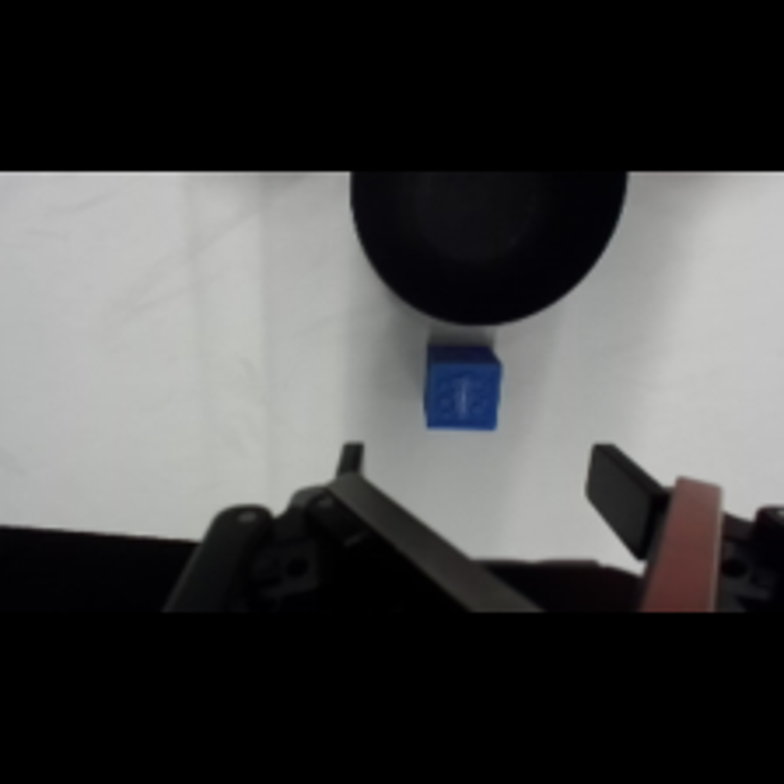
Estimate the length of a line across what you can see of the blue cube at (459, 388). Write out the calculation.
Real span ~ 5.5 cm
Edges: (428, 388), (498, 388)
Span in the image = 498 - 428 = 70 px
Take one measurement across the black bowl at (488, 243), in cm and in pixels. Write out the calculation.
Real span ~ 15.9 cm
Edges: (362, 248), (603, 248)
Span in the image = 603 - 362 = 241 px
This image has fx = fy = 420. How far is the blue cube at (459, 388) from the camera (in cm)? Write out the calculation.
Depth = focal length * real span / span in the image = 420 * 5.5 / 70 = 33.0 cm
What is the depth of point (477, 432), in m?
0.392
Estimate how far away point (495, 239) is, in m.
0.332
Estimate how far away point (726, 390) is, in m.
0.369
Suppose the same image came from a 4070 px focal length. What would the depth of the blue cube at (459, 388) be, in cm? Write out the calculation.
Depth = focal length * real span / span in the image = 4070 * 5.5 / 70 = 319.8 cm
